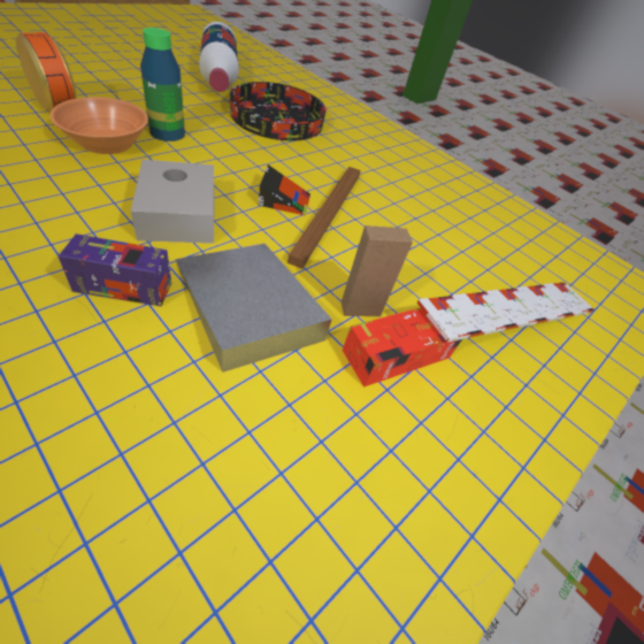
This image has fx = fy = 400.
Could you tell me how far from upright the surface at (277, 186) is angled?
65°
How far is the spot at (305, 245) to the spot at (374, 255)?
12cm
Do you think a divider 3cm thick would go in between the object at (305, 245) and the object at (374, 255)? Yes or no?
yes
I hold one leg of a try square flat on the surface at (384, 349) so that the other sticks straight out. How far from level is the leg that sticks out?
90°
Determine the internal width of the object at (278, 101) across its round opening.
14cm
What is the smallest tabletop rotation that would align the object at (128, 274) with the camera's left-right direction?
4°
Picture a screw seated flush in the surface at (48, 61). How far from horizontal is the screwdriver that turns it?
37°
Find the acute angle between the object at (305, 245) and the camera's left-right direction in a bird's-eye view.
71°
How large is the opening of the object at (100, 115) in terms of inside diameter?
10cm
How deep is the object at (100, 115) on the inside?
3cm
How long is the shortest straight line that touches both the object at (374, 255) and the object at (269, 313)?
3cm
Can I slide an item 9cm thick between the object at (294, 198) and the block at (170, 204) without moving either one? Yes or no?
no
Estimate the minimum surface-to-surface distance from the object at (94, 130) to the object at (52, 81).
1cm
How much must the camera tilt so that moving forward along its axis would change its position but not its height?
48°
